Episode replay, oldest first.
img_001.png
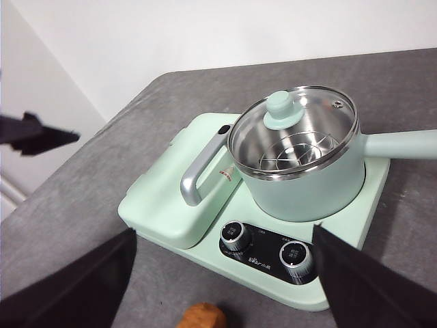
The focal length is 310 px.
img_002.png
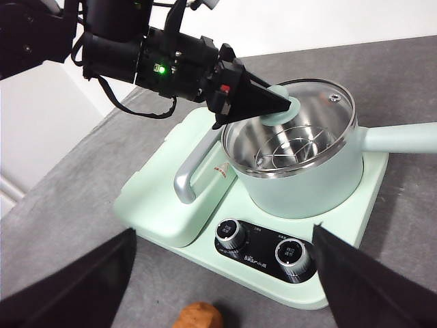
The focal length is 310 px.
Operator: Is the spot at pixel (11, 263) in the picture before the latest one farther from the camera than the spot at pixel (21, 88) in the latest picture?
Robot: no
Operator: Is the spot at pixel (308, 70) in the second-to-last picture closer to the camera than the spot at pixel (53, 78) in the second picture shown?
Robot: yes
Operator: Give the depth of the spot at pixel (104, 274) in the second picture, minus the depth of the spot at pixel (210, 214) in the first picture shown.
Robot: -13.1 inches
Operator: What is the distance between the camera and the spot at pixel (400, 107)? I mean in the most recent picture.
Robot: roughly 19.8 inches
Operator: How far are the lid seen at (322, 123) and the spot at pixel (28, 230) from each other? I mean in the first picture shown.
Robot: roughly 27.3 inches
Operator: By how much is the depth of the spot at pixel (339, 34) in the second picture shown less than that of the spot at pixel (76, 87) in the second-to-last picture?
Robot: 32.8 inches
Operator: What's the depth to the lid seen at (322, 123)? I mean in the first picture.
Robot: roughly 15.0 inches
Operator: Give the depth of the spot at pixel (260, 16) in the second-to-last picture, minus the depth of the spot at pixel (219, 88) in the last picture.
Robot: 18.1 inches
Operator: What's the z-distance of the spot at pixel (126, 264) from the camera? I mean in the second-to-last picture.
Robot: roughly 4.3 inches
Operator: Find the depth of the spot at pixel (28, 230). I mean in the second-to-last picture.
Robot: roughly 28.1 inches
